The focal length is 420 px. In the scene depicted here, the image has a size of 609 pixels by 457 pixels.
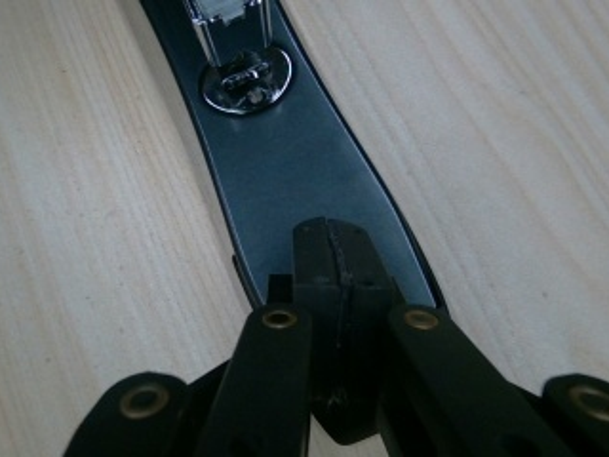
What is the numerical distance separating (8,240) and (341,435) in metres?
0.119

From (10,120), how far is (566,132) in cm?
18.5

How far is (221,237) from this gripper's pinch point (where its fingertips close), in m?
0.036

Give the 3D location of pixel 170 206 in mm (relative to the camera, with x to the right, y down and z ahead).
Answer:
(-43, -7, 132)

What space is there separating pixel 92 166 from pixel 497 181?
0.132 m

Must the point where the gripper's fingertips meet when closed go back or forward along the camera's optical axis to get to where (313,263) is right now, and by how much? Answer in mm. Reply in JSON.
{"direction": "back", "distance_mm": 28}

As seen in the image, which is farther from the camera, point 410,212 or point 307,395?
point 410,212

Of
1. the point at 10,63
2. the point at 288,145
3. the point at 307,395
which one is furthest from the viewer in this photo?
the point at 10,63

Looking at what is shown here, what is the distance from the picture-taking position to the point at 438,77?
14.0 cm

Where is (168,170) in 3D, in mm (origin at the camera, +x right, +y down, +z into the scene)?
(-45, -19, 134)

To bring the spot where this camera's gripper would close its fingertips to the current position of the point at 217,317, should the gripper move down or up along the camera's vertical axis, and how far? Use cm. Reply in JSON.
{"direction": "down", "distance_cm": 2.1}

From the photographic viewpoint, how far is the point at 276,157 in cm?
11.9

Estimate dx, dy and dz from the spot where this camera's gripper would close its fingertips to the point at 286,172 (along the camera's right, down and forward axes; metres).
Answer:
(-0.010, -0.022, 0.006)

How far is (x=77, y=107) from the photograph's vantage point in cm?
13.7

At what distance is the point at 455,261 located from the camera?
0.425 ft

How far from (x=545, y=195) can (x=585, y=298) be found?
33mm

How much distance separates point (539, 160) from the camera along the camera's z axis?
0.443 feet

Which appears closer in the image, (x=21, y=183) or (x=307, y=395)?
(x=307, y=395)

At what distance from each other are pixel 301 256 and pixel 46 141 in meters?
0.105

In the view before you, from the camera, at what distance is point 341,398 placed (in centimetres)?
8.3

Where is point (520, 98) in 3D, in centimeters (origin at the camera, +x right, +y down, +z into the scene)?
(7.1, -4.3, 13.9)

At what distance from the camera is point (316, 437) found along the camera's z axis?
0.318 ft

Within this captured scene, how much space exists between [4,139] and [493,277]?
166mm

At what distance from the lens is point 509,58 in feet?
0.462

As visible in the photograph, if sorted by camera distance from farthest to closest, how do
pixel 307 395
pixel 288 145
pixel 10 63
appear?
pixel 10 63 > pixel 288 145 > pixel 307 395

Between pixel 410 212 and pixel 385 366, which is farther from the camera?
pixel 410 212

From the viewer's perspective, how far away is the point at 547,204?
0.435 ft
